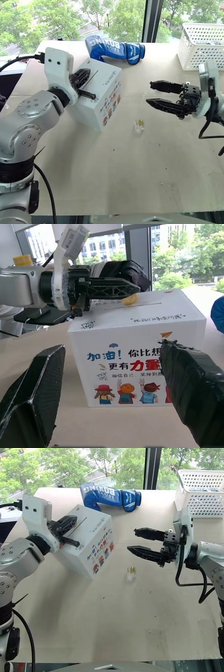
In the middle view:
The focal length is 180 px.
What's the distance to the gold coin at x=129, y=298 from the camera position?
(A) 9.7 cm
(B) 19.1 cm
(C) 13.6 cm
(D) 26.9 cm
D
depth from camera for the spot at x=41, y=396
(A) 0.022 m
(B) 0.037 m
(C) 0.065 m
C
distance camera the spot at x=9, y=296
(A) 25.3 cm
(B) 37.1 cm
A
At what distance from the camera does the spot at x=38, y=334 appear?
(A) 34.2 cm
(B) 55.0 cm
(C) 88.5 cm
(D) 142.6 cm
B
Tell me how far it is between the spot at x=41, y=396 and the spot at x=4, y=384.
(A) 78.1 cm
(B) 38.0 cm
B
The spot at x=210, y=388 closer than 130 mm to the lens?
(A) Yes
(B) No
A
